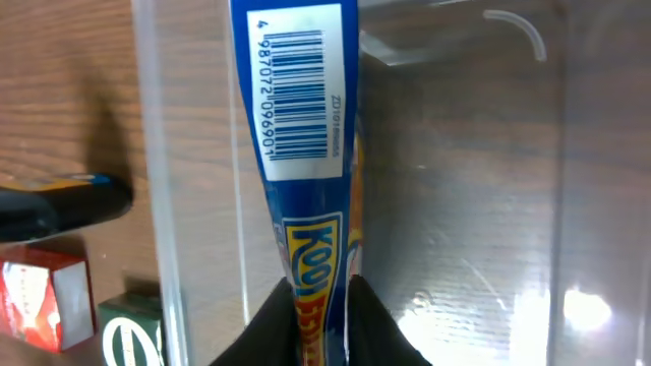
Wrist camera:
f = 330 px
the green box located at (132, 311) vertical displacement from fingertip boresight, wrist camera (centimetres; use signs: + is up) = -11.0
the red box located at (46, 308) vertical displacement from fingertip boresight, wrist camera (centimetres; use signs: + is up) = -12.1
tool tip to the red box located at (46, 308) along axis (centimetres) = 11.4
fingertips to the green box located at (132, 311) along approach axis (centimetres) = 10.1
the red box located at (46, 308) L/R of the fingertips = left
